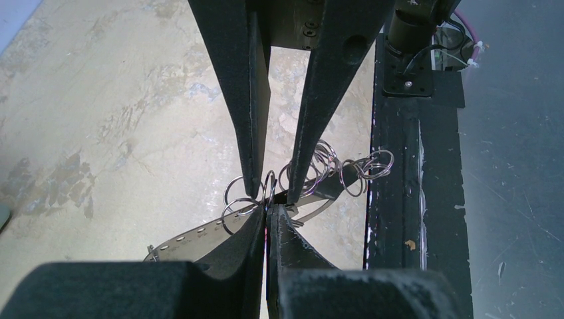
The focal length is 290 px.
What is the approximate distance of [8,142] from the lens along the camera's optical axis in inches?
18.00

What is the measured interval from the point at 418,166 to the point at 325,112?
30.6 cm

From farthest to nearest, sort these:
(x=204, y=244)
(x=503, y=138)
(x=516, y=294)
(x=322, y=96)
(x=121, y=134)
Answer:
(x=121, y=134), (x=503, y=138), (x=516, y=294), (x=204, y=244), (x=322, y=96)

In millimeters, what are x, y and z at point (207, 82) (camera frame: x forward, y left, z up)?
(468, 129, 130)

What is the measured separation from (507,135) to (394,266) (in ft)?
0.758

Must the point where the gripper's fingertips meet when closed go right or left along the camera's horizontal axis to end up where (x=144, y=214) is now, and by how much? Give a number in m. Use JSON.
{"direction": "left", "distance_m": 0.182}

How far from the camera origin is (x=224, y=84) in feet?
0.326

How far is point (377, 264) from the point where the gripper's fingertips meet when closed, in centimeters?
22.9

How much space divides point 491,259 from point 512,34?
1.168 feet

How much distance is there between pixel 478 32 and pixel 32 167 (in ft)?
2.382

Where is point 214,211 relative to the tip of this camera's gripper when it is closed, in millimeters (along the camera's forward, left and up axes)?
(225, 86, -40)

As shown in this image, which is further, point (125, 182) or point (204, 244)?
point (125, 182)

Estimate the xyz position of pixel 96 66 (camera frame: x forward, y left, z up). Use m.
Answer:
(0.511, 0.343, 0.174)

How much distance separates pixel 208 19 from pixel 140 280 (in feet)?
0.256

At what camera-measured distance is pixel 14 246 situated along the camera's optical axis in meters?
0.380

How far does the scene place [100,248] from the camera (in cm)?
36.7

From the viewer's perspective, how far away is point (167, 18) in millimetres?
548

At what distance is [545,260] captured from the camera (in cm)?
30.6

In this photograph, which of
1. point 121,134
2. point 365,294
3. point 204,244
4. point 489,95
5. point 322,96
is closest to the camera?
point 365,294

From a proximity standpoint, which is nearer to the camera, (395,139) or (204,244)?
(204,244)

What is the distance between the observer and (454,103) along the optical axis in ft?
1.308

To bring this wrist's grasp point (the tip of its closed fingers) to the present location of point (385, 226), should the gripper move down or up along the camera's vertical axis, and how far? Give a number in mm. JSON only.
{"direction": "down", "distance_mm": 54}

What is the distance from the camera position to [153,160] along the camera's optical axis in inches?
16.36

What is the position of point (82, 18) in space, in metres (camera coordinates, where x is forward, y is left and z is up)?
(0.575, 0.416, 0.292)

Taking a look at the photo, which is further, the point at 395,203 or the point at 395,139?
the point at 395,139

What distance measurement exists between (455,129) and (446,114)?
2.5 centimetres

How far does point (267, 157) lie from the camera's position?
15.73 inches
